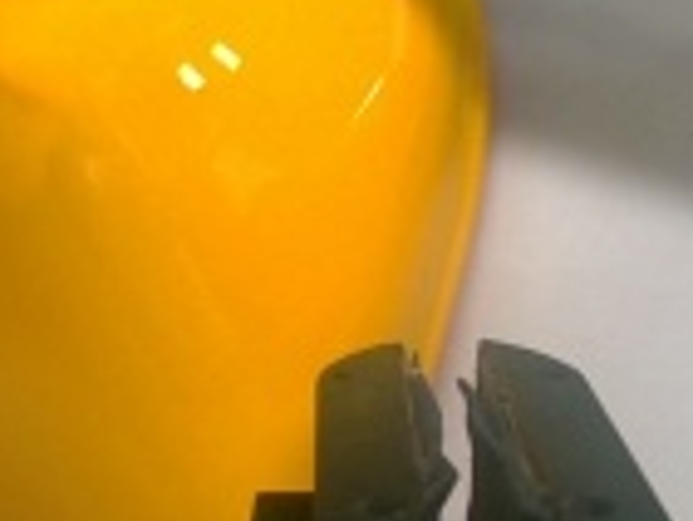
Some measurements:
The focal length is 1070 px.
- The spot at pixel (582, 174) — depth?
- 0.166 metres or so.
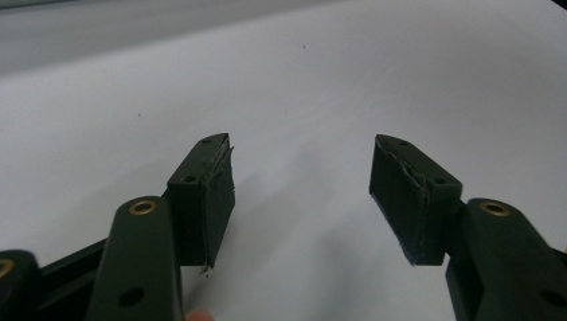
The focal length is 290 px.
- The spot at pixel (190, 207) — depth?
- 0.072 metres or so.
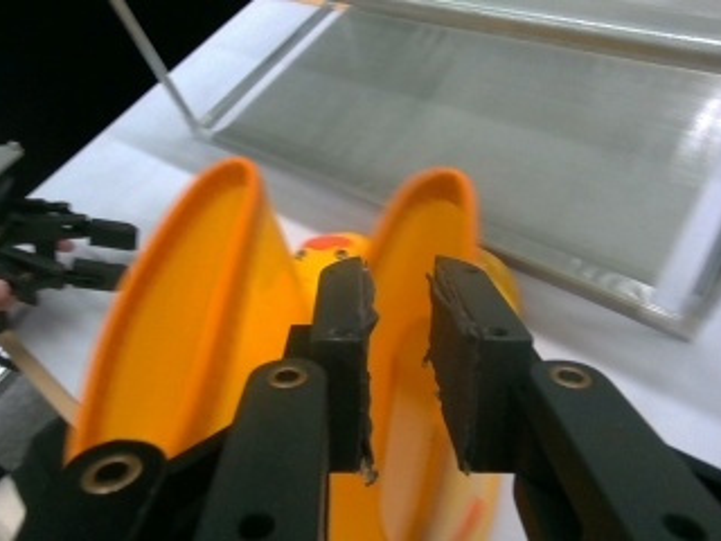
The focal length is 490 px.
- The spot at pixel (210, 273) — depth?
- 0.209 metres or so.
